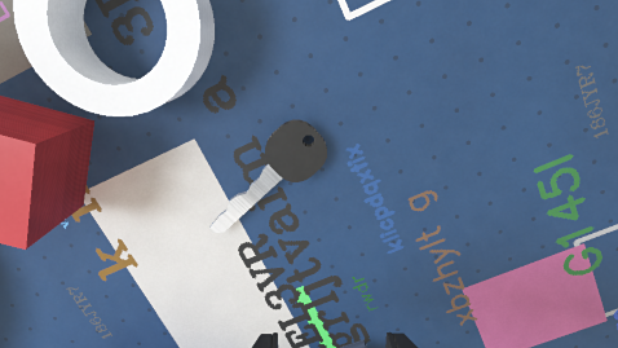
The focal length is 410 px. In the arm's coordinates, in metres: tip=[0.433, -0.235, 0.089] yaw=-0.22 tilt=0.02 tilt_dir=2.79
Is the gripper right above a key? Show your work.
Key: pixel (279, 166)
Spot straight below the gripper: (323, 258)
Gap right in the picture ≈ -0.014 m
Gap up in the picture ≈ 0.037 m
Picture right, in the arm's axes = (cos(yaw), sin(yaw)) = (cos(-0.22), sin(-0.22)) = (0.976, -0.218)
Picture up, in the arm's axes = (-sin(yaw), cos(yaw)) = (0.218, 0.976)
Move = gap right * picture right + gap up * picture up = -0.014 * (0.976, -0.218) + 0.037 * (0.218, 0.976) = (-0.006, 0.039) m
New position = tip + move = (0.433, -0.235) + (-0.006, 0.039) = (0.427, -0.196) m
Length of the move = sqrt((-0.006)^2 + 0.039^2) = 0.039 m
Lined up (within 0.02 m)? 0.039 >= 0.02, so no
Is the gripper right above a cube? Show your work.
Cube: pixel (21, 168)
Spot straight below the gripper: (323, 258)
Gap right in the picture ≈ -0.081 m
Gap up in the picture ≈ 0.044 m
Picture right, in the arm's axes = (cos(yaw), sin(yaw)) = (cos(-0.22), sin(-0.22)) = (0.976, -0.218)
Picture up, in the arm's axes = (-sin(yaw), cos(yaw)) = (0.218, 0.976)
Move = gap right * picture right + gap up * picture up = -0.081 * (0.976, -0.218) + 0.044 * (0.218, 0.976) = (-0.069, 0.061) m
New position = tip + move = (0.433, -0.235) + (-0.069, 0.061) = (0.364, -0.174) m
Length of the move = sqrt((-0.069)^2 + 0.061^2) = 0.092 m
Lined up (within 0.02 m)? 0.092 >= 0.02, so no
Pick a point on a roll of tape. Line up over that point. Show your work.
Roll of tape: pixel (61, 16)
Spot straight below the gripper: (323, 258)
Gap right in the picture ≈ -0.075 m
Gap up in the picture ≈ 0.083 m
Picture right, in the arm's axes = (cos(yaw), sin(yaw)) = (cos(-0.22), sin(-0.22)) = (0.976, -0.218)
Picture up, in the arm's axes = (-sin(yaw), cos(yaw)) = (0.218, 0.976)
Move = gap right * picture right + gap up * picture up = -0.075 * (0.976, -0.218) + 0.083 * (0.218, 0.976) = (-0.055, 0.097) m
New position = tip + move = (0.433, -0.235) + (-0.055, 0.097) = (0.378, -0.138) m
Length of the move = sqrt((-0.055)^2 + 0.097^2) = 0.112 m
Lined up already (within 0.02 m)? 0.112 >= 0.02, so no
